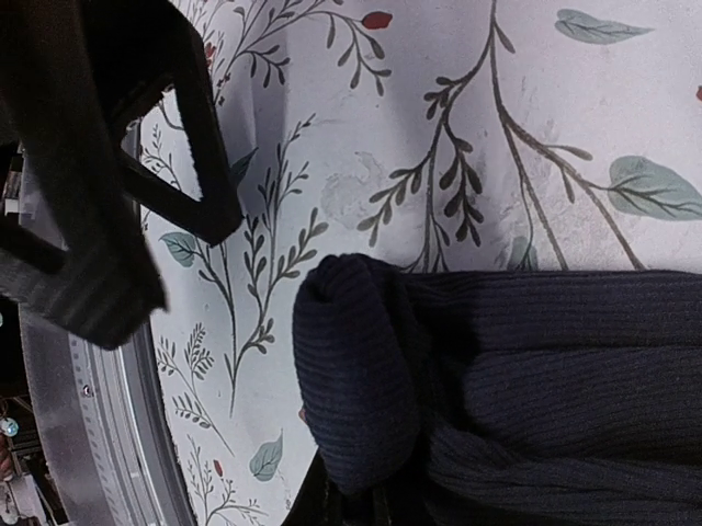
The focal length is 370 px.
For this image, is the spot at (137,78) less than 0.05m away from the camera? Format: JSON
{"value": false}
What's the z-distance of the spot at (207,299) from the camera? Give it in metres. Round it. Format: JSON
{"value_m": 0.15}
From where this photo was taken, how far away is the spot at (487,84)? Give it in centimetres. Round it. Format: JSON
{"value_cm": 9}
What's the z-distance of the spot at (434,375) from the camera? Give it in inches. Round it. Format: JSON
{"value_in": 3}
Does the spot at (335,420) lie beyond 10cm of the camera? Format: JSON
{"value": false}
